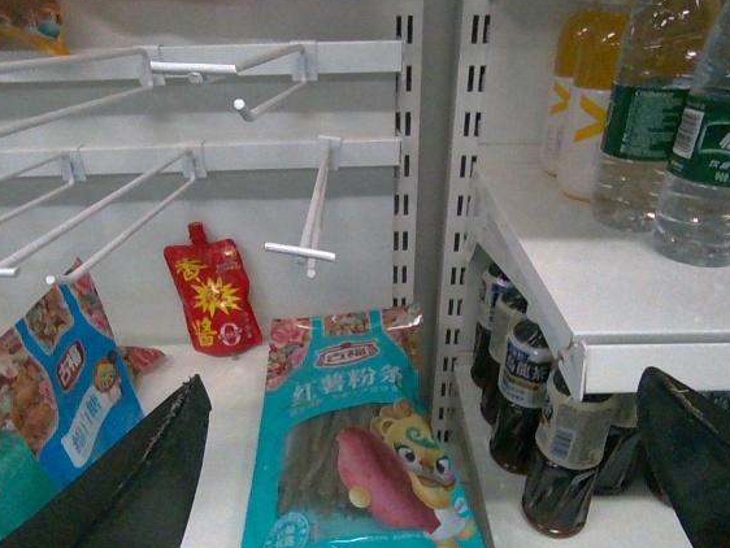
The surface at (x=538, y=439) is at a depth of 47.8 cm.
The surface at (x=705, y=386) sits 30.7 cm from the camera.
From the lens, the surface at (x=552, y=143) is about 55.1 cm away.
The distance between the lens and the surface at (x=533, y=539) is 50.4 cm.
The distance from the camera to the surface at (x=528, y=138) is 60.2 cm.
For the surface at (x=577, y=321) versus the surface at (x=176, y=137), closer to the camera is the surface at (x=577, y=321).
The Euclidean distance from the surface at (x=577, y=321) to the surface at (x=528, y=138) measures 34.3 cm.
